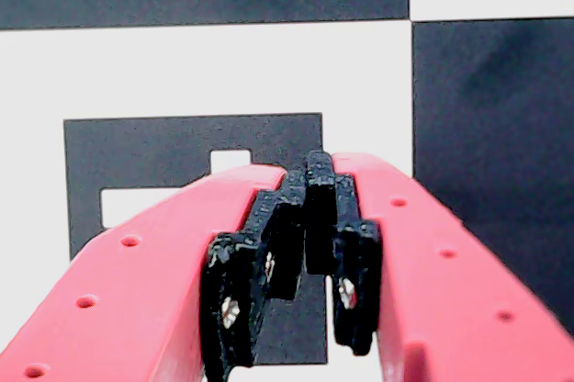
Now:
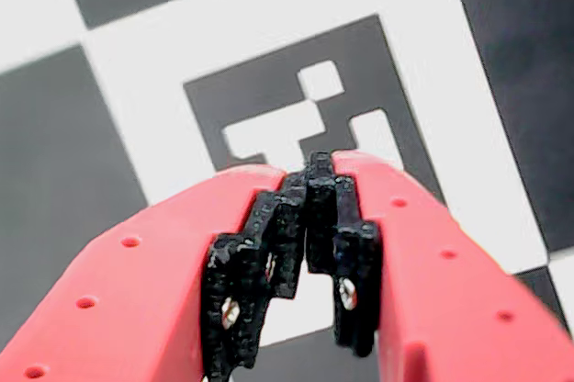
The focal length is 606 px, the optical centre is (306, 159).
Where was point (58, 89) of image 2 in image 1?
out of view
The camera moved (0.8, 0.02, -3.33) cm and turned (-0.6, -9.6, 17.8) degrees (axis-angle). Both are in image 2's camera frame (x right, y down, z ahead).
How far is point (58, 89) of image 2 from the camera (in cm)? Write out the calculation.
In image 1: out of view, so can't triangulate
Estimated depth ≈ 27.0 cm
